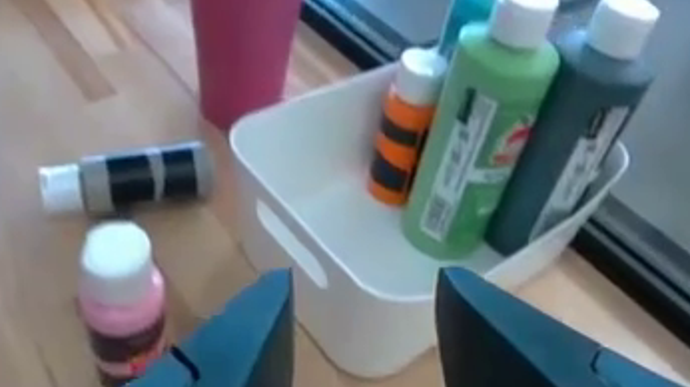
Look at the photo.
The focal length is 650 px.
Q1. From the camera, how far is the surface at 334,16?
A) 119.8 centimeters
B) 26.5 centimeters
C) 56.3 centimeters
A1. C

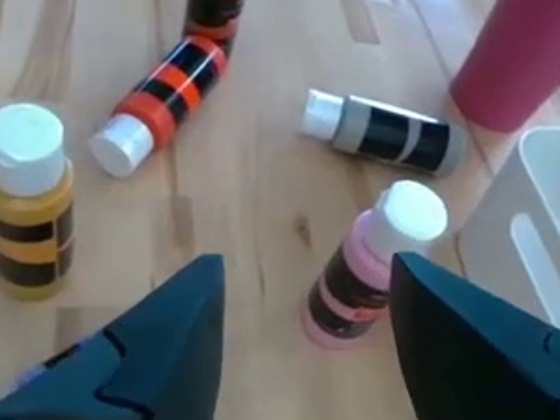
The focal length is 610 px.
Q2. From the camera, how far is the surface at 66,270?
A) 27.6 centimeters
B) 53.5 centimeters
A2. A

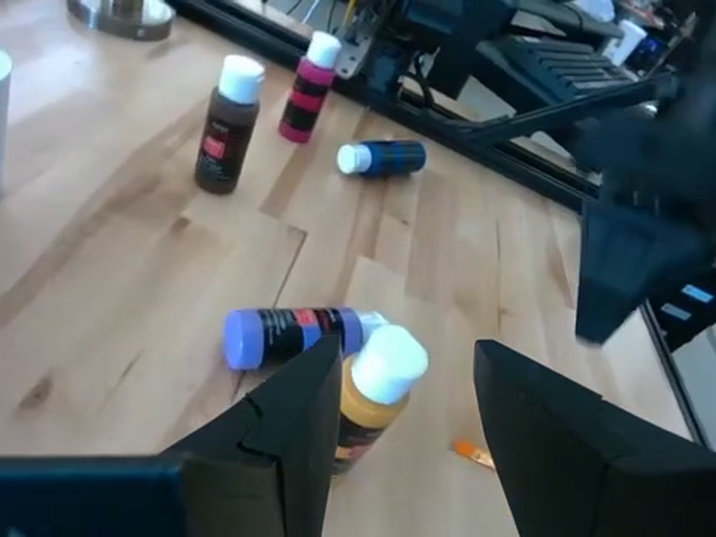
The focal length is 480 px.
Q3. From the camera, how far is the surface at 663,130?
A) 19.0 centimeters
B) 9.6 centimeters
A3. A

